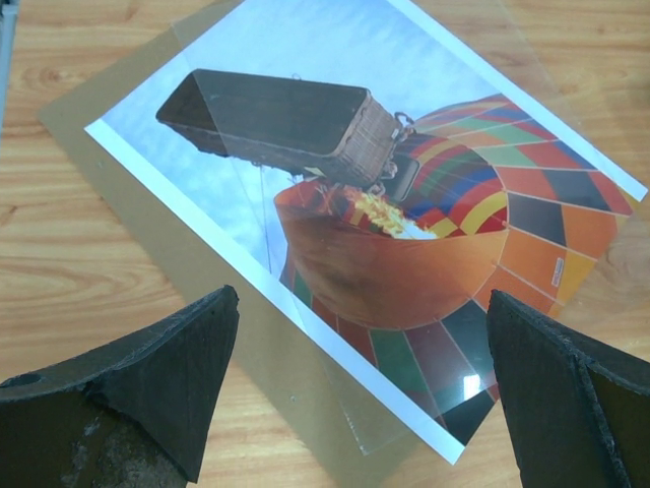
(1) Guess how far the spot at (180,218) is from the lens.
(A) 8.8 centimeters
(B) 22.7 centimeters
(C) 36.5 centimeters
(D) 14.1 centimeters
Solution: C
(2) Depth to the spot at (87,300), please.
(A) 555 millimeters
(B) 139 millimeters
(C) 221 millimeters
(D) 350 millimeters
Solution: D
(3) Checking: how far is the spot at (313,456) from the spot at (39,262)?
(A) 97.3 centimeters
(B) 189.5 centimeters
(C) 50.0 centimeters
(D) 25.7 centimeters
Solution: D
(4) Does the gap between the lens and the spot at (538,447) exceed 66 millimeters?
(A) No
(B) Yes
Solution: B
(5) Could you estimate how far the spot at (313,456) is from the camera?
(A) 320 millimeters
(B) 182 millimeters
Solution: A
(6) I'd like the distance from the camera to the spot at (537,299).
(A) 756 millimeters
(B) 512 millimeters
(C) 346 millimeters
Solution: C
